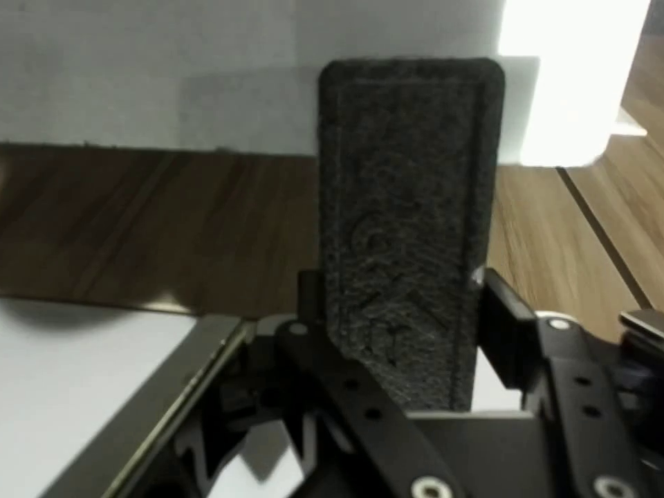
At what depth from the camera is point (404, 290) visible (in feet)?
0.517

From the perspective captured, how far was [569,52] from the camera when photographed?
17.7 cm

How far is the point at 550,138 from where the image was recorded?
19.0cm

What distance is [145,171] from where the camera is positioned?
54.4cm

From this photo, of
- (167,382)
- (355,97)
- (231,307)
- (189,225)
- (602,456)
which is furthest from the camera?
(189,225)

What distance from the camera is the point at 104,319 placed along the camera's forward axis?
0.365 metres

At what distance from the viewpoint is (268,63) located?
0.626 feet

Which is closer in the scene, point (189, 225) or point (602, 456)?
point (602, 456)

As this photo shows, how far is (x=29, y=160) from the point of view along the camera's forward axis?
548 mm

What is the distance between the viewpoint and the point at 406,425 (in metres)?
0.083

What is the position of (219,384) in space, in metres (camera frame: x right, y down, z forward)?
(-0.023, 0.028, 0.105)

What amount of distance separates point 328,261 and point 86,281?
311 mm

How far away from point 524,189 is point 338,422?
1.617 feet

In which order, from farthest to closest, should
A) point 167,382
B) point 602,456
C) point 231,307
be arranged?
point 231,307
point 167,382
point 602,456

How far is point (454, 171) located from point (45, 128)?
169 millimetres

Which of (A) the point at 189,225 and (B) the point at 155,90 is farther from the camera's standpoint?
(A) the point at 189,225

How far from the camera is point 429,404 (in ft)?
0.554

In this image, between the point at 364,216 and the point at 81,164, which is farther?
the point at 81,164

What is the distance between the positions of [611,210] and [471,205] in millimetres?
419

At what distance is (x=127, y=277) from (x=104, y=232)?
0.075m

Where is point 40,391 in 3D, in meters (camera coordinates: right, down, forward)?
(-0.182, 0.089, 0.310)

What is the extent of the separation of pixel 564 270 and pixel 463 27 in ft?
0.996

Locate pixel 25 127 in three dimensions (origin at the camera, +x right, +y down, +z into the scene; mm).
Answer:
(-129, -51, 210)
